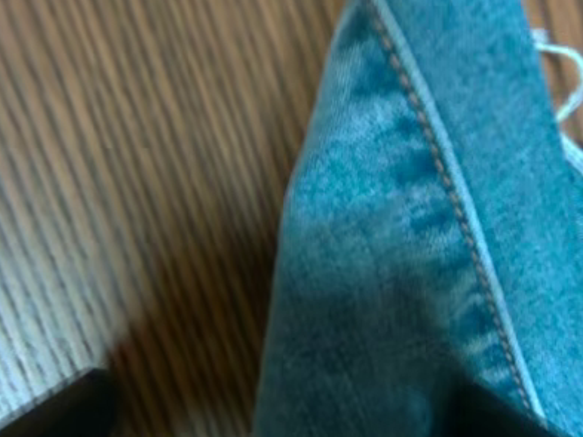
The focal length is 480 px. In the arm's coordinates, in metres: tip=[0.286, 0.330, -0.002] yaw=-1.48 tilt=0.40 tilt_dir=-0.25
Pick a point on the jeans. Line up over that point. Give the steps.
Jeans: at (466, 267)
Going straight down, the gripper lands at: (280, 396)
Error right in the image ≈ 0.035 m
Error up in the image ≈ 0.027 m
Image right, in the arm's axes = (cos(yaw), sin(yaw)) = (cos(-1.48), sin(-1.48)) = (0.091, -0.996)
Image up, in the arm's axes = (-sin(yaw), cos(yaw)) = (0.996, 0.091)
Move = error right × image right + error up × image up = 0.035 × (0.091, -0.996) + 0.027 × (0.996, 0.091) = (0.030, -0.032) m
Target = tip + move = (0.286, 0.330) + (0.030, -0.032) = (0.316, 0.298) m
Length of the move = √(0.030² + (-0.032)²) = 0.044 m
Already lined up (within 0.02 m)? 0.044 ≥ 0.02, so no
